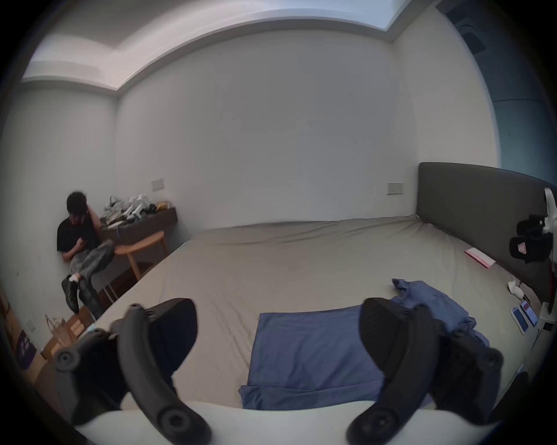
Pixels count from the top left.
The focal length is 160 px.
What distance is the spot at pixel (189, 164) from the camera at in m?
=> 1.24 meters
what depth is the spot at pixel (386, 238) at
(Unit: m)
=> 0.88 meters
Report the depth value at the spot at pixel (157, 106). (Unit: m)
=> 1.06 meters
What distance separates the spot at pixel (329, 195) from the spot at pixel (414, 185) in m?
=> 0.86 meters
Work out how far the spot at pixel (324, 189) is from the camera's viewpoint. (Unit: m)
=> 1.24 meters
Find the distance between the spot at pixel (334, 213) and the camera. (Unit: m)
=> 1.29 meters
